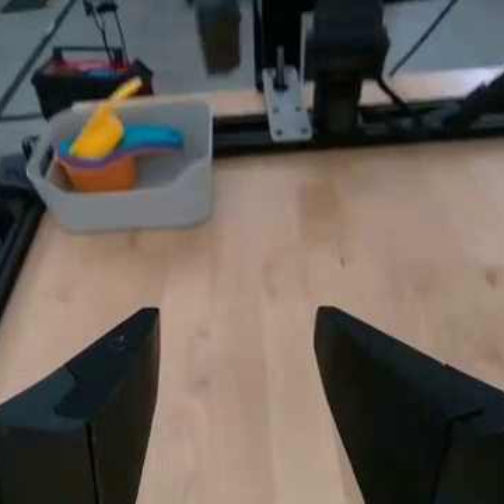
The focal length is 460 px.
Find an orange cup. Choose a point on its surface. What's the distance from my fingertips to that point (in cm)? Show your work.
Where the fingertips would meet: pixel (240, 335), depth ≈ 11.0 cm
Orange cup: pixel (105, 179), depth ≈ 51.4 cm
Forward = object depth - fingertip depth = 51.4 - 11.0 = 40.4 cm
Right of the fingertips ≈ -11.5 cm
Down from the fingertips ≈ -10.6 cm
Straight-line distance = sqrt(forward^2 + right^2 + down^2) = sqrt(40.4^2 + (-11.5)^2 + (-10.6)^2) = 43.3 cm
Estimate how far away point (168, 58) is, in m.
2.704
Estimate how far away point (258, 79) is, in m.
0.670
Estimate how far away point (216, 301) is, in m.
0.425
